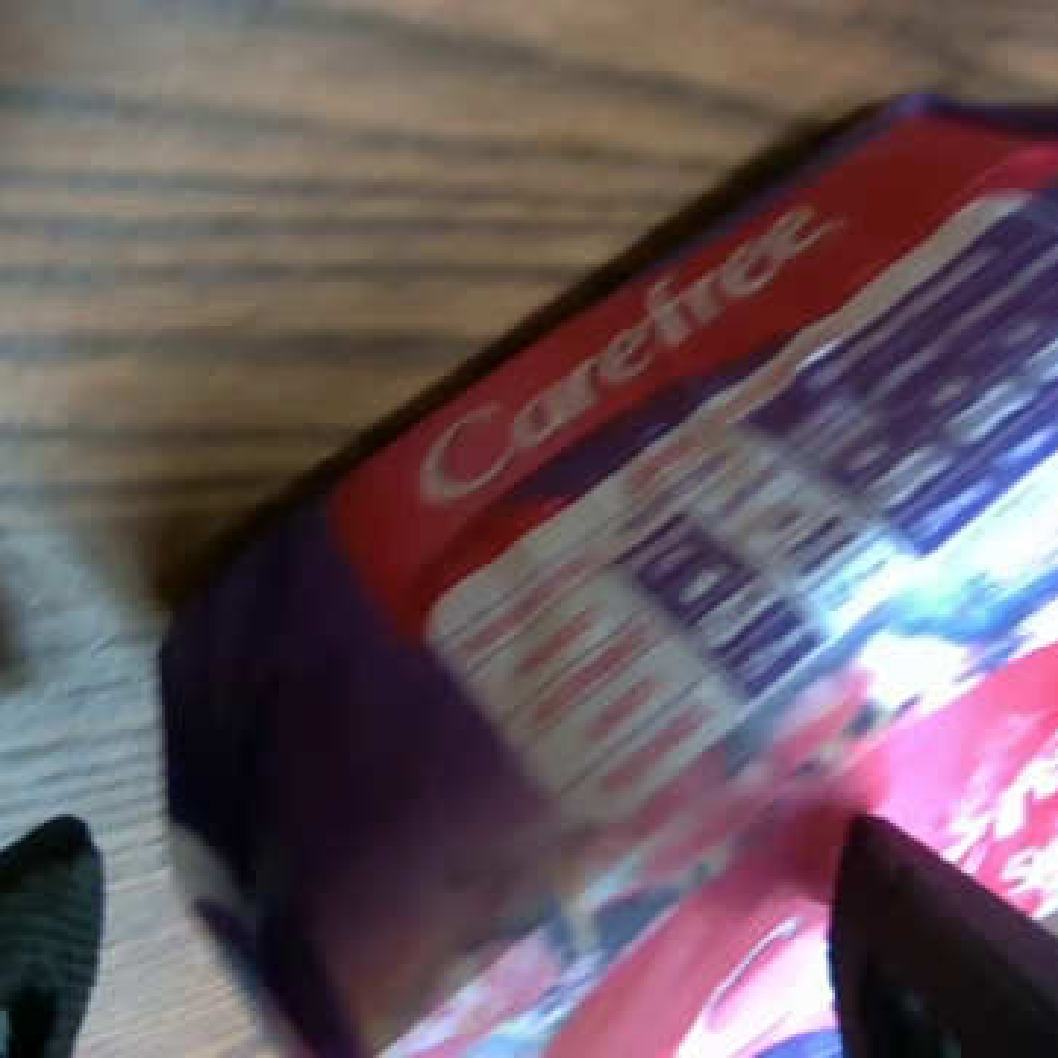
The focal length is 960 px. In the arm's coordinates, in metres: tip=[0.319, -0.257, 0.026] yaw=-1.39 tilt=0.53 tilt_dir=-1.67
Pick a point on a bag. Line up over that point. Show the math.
Bag: pixel (800, 562)
Going straight down, the gripper lands at: (297, 653)
Offset right in the image ≈ 0.030 m
Offset up in the image ≈ 0.034 m
Image right, in the arm's axes = (cos(yaw), sin(yaw)) = (cos(-1.39), sin(-1.39)) = (0.180, -0.984)
Image up, in the arm's axes = (-sin(yaw), cos(yaw)) = (0.984, 0.180)
Move = offset right × image right + offset up × image up = 0.030 × (0.180, -0.984) + 0.034 × (0.984, 0.180) = (0.039, -0.023) m
Goal = tip + move = (0.319, -0.257) + (0.039, -0.023) = (0.358, -0.280) m
Length of the move = √(0.039² + (-0.023)²) = 0.045 m
Lined up already (within 0.02 m)? 0.045 ≥ 0.02, so no
